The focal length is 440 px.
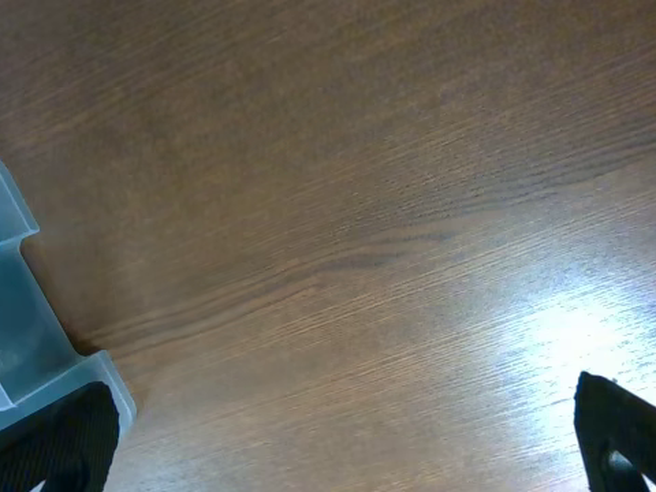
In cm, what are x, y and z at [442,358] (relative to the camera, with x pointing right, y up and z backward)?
(8.5, -8.4, -33.1)

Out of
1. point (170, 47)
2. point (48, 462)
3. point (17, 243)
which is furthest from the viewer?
point (17, 243)

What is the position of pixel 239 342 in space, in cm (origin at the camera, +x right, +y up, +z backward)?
(-6.7, -7.3, -33.8)

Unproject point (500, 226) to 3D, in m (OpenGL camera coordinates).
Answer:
(0.121, 0.014, -0.310)

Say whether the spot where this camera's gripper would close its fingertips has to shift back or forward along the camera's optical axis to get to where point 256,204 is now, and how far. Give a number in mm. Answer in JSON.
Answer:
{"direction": "forward", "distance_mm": 222}

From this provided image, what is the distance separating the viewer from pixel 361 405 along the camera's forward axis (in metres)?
0.342

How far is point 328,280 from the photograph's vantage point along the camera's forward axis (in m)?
0.325

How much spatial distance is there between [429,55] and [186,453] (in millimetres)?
353

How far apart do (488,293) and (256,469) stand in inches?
9.11

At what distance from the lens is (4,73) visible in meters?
0.309

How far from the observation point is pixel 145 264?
1.085ft

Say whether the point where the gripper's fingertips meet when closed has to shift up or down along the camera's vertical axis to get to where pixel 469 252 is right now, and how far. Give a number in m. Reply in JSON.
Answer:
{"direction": "up", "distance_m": 0.030}

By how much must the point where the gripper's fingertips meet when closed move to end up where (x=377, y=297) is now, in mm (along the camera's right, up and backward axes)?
(37, -3, -230)

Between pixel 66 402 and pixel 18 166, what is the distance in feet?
1.027

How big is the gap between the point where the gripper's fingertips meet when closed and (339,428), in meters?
0.275

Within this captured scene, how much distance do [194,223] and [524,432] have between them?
29.5 cm

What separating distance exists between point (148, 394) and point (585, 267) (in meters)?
0.343

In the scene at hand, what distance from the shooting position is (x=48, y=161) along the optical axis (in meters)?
0.320

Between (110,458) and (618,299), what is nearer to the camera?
(110,458)

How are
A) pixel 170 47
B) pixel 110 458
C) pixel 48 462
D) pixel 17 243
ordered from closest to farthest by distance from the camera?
pixel 48 462
pixel 110 458
pixel 170 47
pixel 17 243

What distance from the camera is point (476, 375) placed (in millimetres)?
332

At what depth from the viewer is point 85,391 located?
0.085 meters

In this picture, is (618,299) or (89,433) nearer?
(89,433)

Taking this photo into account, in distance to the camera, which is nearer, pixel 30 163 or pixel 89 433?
pixel 89 433

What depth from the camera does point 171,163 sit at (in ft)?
1.033

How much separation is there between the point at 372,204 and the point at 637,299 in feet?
0.661

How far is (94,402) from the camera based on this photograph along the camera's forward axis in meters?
0.087
